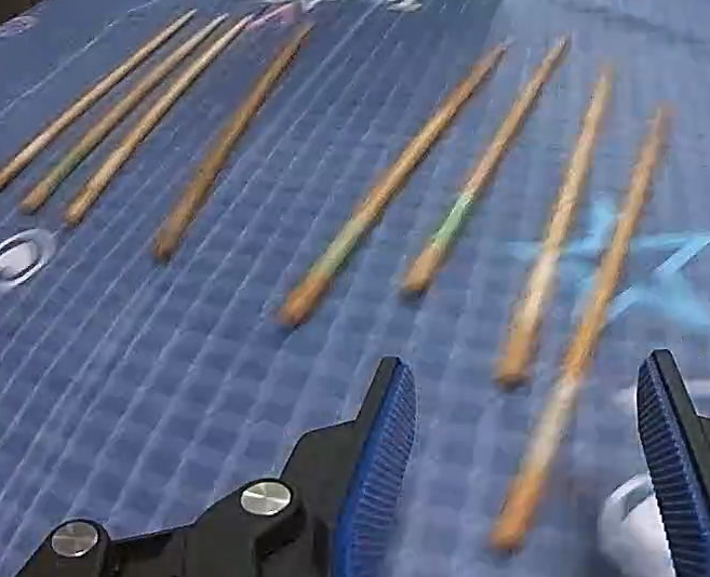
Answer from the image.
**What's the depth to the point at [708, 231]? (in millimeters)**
216 millimeters

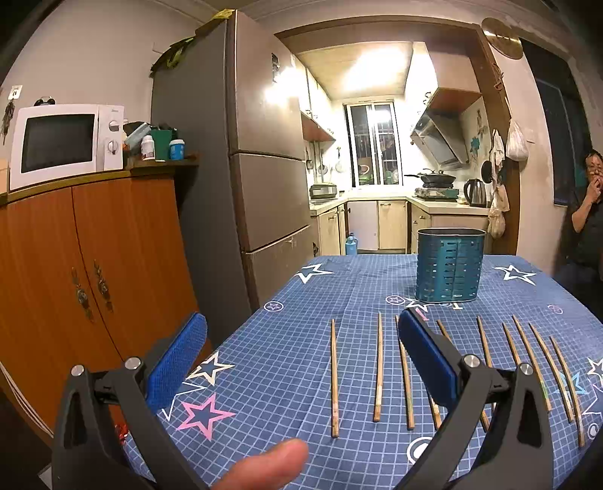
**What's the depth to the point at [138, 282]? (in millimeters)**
602 millimeters

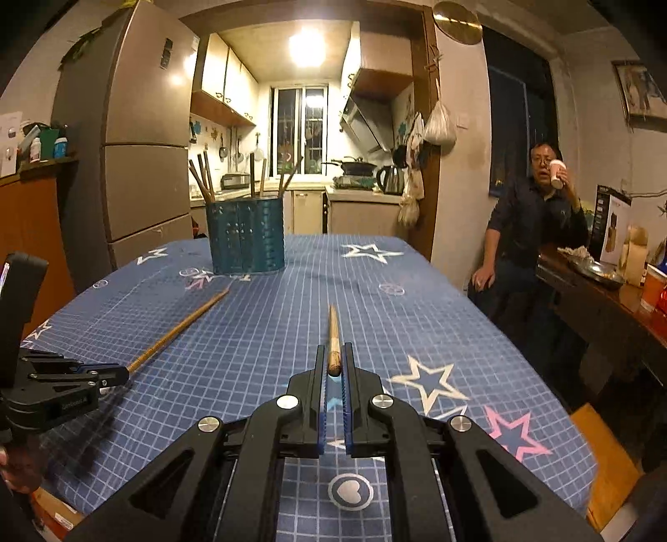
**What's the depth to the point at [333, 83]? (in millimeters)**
2701 millimeters

